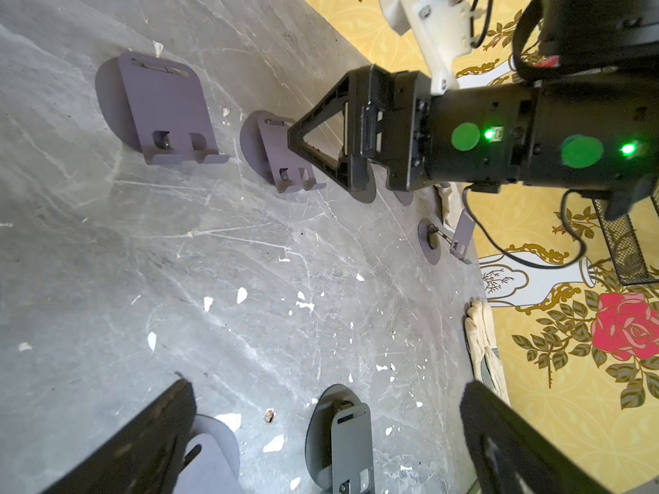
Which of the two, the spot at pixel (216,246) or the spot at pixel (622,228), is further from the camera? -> the spot at pixel (622,228)
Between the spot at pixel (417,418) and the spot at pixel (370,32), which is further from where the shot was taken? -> the spot at pixel (370,32)
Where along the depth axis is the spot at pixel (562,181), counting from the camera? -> around 147 millimetres
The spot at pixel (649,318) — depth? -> around 560 millimetres
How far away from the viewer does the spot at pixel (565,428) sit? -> around 629 millimetres
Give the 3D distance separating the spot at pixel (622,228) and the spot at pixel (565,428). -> around 422 millimetres
